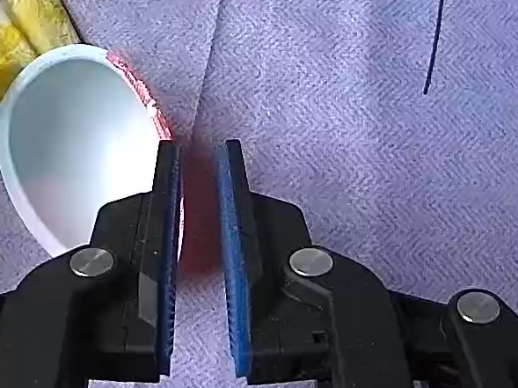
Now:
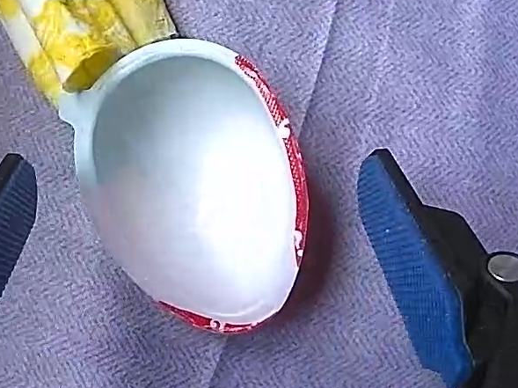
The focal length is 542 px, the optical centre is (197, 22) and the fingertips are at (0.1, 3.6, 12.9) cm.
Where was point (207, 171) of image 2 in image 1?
[108, 161]
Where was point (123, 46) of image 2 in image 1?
[24, 61]
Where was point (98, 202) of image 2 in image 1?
[20, 194]
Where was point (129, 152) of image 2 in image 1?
[45, 152]
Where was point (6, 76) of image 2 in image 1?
out of view
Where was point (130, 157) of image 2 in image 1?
[46, 156]
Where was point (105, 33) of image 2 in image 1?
[9, 53]
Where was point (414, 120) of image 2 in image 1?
[303, 89]
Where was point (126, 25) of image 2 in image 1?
[31, 43]
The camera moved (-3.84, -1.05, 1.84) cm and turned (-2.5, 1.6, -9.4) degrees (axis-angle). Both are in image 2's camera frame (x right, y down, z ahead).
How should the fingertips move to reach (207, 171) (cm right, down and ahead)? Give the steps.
In image 1: (108, 161)
Lens distortion: small
Without the rotation = (108, 161) rotated by (2.5, -1.6, 9.4) degrees = (74, 119)
Disparity in x = 74 − 207 = -133 px
Pixels from centre = 74 − 197 = -123 px
Depth = (focal length × move right − pixels from centre × move ahead) ÷ disparity = (542 × (-3.84) − (-123) × 1.84) ÷ (-133) = (-2081.28 − (-226.32)) ÷ (-133) = -1854.96 ÷ (-133) = 13.9 cm
Right of the camera = (x − centre x) × depth ÷ focal length = (207 − 197) × 13.9 ÷ 542 = 0.3 cm
Down from the camera = (y − centre y) × depth ÷ focal length = (171 − 22) × 13.9 ÷ 542 = 3.8 cm
From the fingertips = (right, down, depth) − fingertips = (0.3, 3.8, 13.9) − (0.1, 3.6, 12.9) = (0.2, 0.2, 1.0) cm
Between the fingers? maybe
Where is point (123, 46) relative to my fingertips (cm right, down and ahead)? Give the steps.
In image 1: (24, 61)
Lens distortion: small
Without the rotation = (24, 61) rotated by (2.5, -1.6, 9.4) degrees = (5, 7)
Disparity in x = 5 − 123 = -118 px
Pixels from centre = 5 − 197 = -192 px
Depth = (focal length × move right − pixels from centre × move ahead) ÷ disparity = (542 × (-3.84) − (-192) × 1.84) ÷ (-118) = (-2081.28 − (-353.28)) ÷ (-118) = -1728 ÷ (-118) = 14.6 cm
Right of the camera = (x − centre x) × depth ÷ focal length = (123 − 197) × 14.6 ÷ 542 = -2.0 cm
Down from the camera = (y − centre y) × depth ÷ focal length = (46 − 22) × 14.6 ÷ 542 = 0.6 cm
From the fingertips = (right, down, depth) − fingertips = (-2.0, 0.6, 14.6) − (0.1, 3.6, 12.9) = (-2.1, -3.0, 1.7) cm
Between the fingers? no
